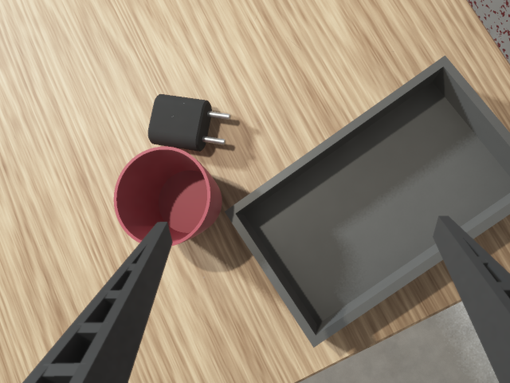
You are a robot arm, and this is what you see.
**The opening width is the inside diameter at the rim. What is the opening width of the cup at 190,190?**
5.9 centimeters.

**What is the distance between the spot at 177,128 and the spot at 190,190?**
4.5 centimeters.

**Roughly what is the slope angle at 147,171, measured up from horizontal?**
81°.

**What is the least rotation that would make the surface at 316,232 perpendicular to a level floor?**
90°.

